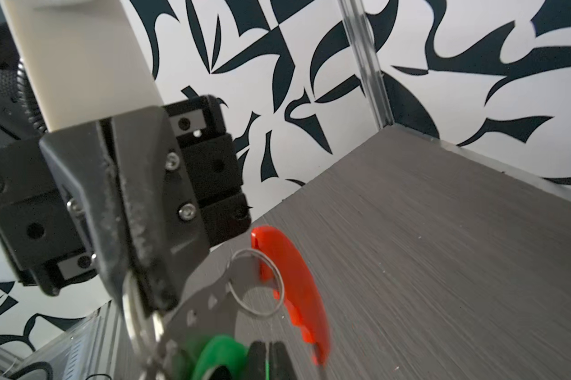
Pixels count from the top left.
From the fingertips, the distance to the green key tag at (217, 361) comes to 1.7 centimetres.
